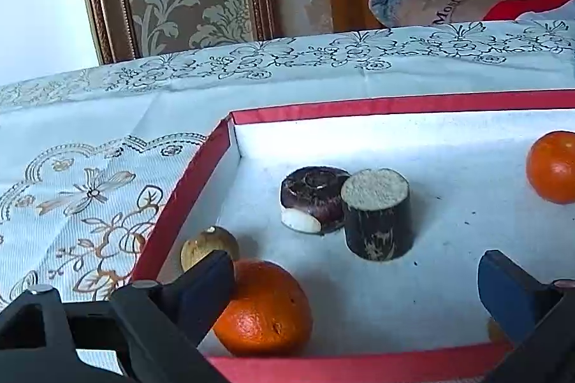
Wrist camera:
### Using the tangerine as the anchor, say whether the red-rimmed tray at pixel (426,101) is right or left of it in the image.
Left

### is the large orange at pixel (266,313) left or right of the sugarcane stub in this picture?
Left

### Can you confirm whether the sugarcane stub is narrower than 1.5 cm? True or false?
False

